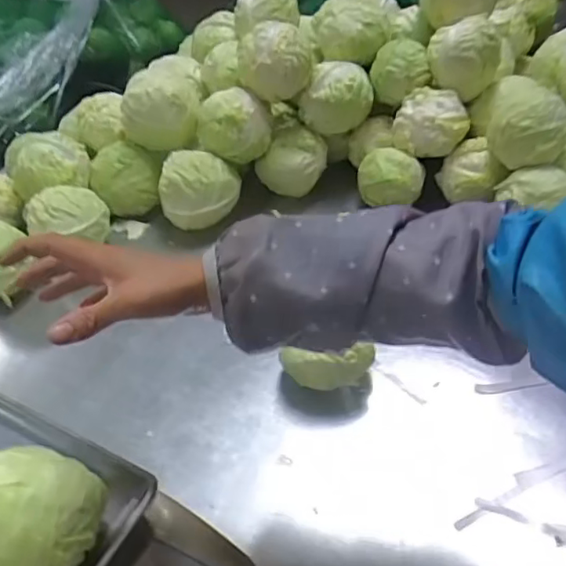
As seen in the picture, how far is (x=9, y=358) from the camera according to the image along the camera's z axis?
32.39 inches

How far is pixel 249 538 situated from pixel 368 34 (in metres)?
0.736

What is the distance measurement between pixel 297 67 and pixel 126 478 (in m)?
0.642

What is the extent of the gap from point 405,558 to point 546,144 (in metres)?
0.558

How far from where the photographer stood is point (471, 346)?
402mm

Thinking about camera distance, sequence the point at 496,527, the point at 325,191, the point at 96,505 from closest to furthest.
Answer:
the point at 96,505, the point at 496,527, the point at 325,191

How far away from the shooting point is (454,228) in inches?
15.84

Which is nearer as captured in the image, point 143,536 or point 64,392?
point 143,536

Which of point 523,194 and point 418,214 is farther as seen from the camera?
point 523,194

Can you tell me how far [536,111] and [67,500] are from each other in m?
0.713

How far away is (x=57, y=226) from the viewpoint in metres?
0.863

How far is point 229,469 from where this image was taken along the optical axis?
64.4cm

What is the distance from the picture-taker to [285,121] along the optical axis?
1048 millimetres

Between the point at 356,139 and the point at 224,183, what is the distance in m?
0.241

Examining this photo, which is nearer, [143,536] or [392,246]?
[392,246]

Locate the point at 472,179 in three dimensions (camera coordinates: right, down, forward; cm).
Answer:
(28.7, -15.8, 88.5)

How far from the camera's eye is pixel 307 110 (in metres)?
0.880

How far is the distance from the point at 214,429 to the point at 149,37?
1839mm

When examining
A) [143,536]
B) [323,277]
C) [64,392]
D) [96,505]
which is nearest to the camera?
[323,277]

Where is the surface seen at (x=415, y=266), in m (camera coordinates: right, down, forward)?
(0.090, -0.011, 0.395)

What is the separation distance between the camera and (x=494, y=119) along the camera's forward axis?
846 mm

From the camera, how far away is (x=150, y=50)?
2.096 metres

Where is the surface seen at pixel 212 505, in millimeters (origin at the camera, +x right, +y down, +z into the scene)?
(-73, 232, 608)
